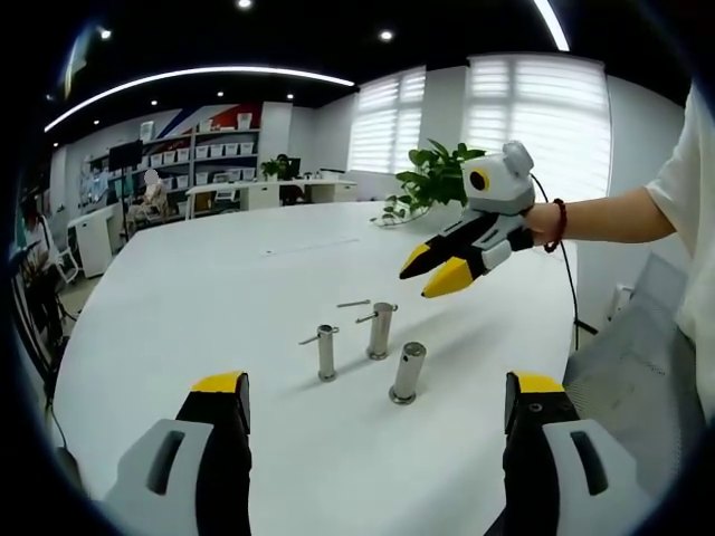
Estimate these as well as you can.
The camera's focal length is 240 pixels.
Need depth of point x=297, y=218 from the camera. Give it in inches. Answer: 33.6
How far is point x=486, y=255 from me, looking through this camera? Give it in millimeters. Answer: 206
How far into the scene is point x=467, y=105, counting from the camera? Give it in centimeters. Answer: 214.5
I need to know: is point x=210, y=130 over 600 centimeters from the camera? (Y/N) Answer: N
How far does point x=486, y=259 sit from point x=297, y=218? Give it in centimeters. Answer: 78.4
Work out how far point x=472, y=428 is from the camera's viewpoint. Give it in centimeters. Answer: 17.1
